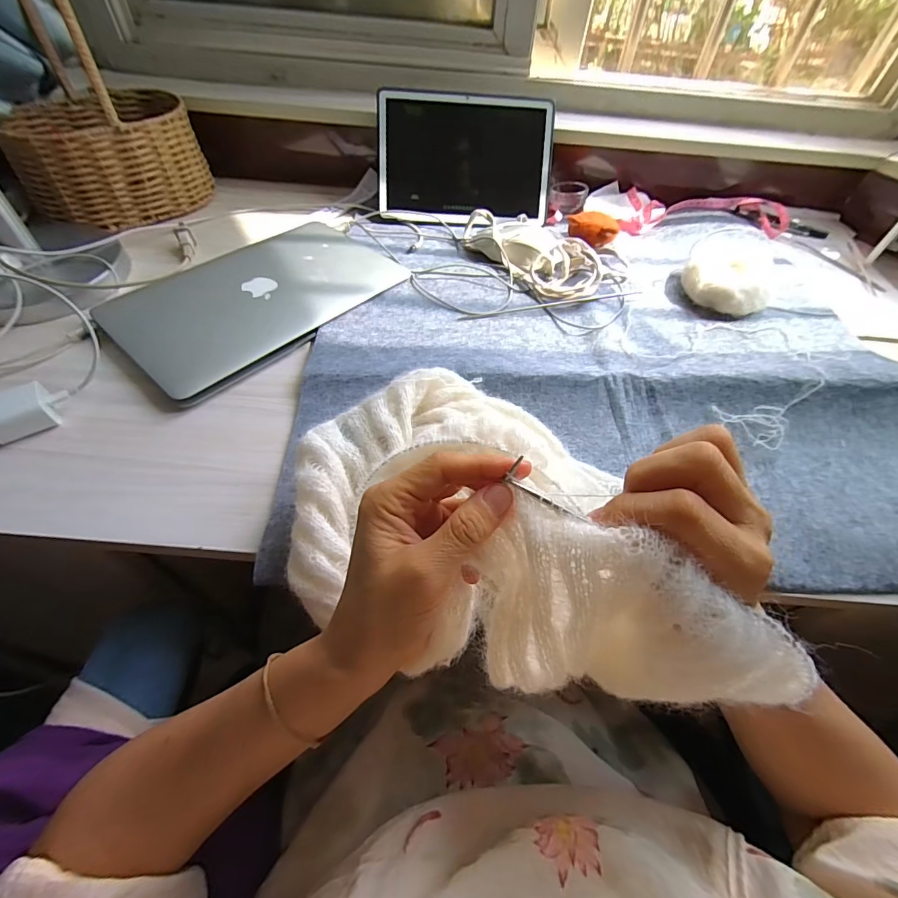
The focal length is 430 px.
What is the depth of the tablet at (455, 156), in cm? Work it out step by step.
Edges: (376, 153), (552, 153)
Physical span ~ 24.5 cm
Span in pixels = 552 - 376 = 176 px
Depth = focal length * physical span / span in pixels = 430 * 24.5 / 176 = 59.9 cm
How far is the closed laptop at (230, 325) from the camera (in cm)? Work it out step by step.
Edges: (132, 361), (365, 245)
Physical span ~ 29.5 cm
Span in pixels = sqrt((365 - 132)**2 + (361 - 245)**2) = 260 px
Depth = focal length * physical span / span in pixels = 430 * 29.5 / 260 = 48.8 cm
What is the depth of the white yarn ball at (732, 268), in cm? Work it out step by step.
Edges: (680, 273), (773, 273)
Physical span ~ 11.6 cm
Span in pixels = 773 - 680 = 93 px
Depth = focal length * physical span / span in pixels = 430 * 11.6 / 93 = 53.6 cm
